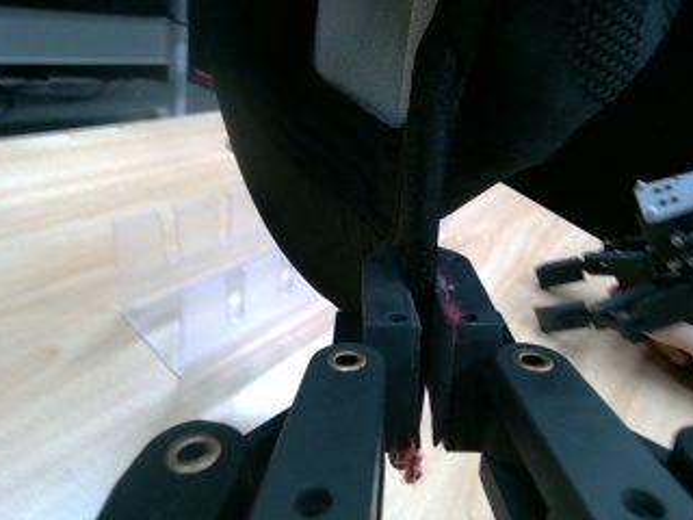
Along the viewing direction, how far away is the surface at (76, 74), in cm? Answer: 182.8 centimeters
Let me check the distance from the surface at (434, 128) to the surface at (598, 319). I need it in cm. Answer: 32.4 centimeters
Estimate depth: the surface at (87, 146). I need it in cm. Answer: 43.0 centimeters
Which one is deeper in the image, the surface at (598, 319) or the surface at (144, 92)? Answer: The surface at (144, 92)
